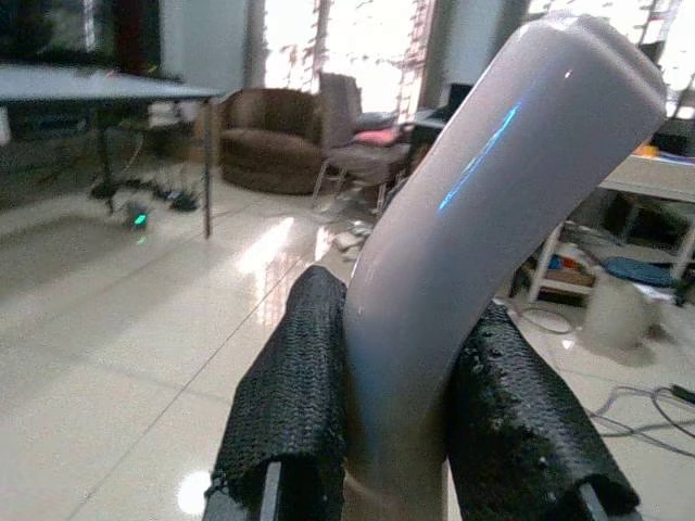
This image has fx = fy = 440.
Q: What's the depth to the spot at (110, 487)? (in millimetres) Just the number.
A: 843
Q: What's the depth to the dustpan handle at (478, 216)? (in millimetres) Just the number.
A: 67
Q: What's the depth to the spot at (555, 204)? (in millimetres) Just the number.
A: 67
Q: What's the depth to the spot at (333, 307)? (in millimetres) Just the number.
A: 78
